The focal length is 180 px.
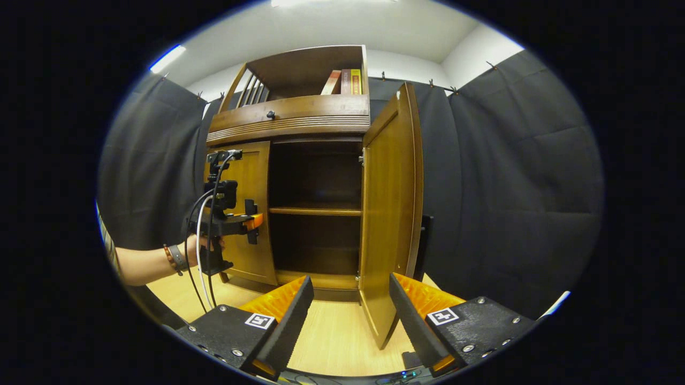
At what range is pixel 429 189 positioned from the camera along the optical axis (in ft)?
3.097

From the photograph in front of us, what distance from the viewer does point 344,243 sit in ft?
2.889

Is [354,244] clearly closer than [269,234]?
No

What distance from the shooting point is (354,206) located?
577 mm

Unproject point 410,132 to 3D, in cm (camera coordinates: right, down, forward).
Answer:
(7.3, -8.0, 16.6)

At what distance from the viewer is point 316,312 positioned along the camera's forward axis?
0.460 m

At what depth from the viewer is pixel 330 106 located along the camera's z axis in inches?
17.63

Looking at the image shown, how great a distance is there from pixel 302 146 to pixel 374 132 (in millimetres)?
308

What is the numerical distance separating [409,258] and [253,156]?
1.691ft

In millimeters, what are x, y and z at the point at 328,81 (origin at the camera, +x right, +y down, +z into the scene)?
(-70, -586, 598)

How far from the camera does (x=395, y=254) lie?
0.209 meters

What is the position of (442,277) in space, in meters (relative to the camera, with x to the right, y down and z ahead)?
(0.693, 0.642, 0.929)

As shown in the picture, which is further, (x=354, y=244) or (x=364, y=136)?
(x=354, y=244)

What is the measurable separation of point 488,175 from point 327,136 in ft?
3.126

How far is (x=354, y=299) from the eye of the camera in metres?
0.551

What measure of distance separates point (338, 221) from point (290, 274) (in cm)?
40.3

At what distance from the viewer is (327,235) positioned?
2.903 feet

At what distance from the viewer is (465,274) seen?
81.4cm

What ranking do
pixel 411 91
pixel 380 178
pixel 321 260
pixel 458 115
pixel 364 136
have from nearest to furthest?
1. pixel 411 91
2. pixel 380 178
3. pixel 364 136
4. pixel 321 260
5. pixel 458 115

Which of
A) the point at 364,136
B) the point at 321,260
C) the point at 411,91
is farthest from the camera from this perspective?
the point at 321,260

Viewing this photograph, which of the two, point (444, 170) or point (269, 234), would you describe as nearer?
point (269, 234)

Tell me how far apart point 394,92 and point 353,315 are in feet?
4.661

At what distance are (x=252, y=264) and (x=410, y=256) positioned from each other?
54.8cm
